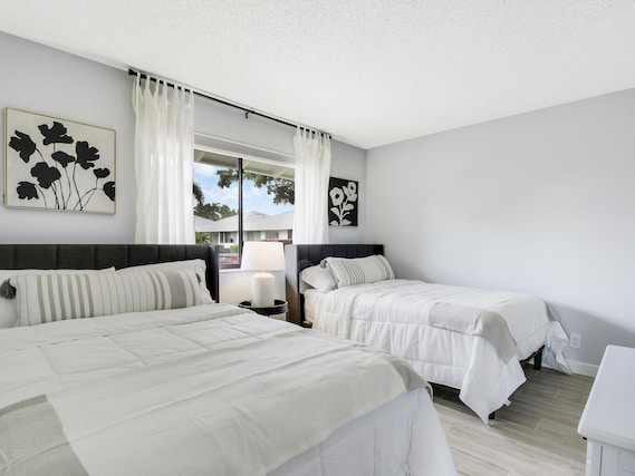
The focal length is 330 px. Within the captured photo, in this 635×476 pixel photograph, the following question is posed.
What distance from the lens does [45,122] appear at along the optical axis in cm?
215

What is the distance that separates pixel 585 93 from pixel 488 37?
1.47 meters

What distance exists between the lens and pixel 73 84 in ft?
7.50

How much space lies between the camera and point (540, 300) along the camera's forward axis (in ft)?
9.54

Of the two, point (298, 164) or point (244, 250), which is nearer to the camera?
point (244, 250)

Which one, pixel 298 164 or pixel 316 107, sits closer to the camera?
pixel 316 107

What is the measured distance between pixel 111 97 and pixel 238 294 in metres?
1.92

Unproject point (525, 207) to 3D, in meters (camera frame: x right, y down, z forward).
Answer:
(2.08, -0.30, 3.24)

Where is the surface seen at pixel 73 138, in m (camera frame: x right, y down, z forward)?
(-1.68, -0.69, 2.25)

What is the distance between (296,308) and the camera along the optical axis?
3413 mm

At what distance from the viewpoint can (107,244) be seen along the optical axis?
2.28 meters

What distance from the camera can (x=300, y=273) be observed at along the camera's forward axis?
3.46m

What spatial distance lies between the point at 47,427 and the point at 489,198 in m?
3.77

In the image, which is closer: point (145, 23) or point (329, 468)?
point (329, 468)

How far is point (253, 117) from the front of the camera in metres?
3.34

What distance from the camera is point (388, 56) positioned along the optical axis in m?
2.21

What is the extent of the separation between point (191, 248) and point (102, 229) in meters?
0.63

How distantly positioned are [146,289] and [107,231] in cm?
74

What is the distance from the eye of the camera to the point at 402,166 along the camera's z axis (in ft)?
13.8

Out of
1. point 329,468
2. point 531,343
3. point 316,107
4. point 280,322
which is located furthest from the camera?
point 316,107

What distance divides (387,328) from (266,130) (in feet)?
7.67

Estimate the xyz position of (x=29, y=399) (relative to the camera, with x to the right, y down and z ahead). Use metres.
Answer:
(-0.81, 0.45, 0.92)

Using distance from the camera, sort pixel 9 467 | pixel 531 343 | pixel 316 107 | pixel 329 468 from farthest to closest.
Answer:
pixel 316 107 → pixel 531 343 → pixel 329 468 → pixel 9 467
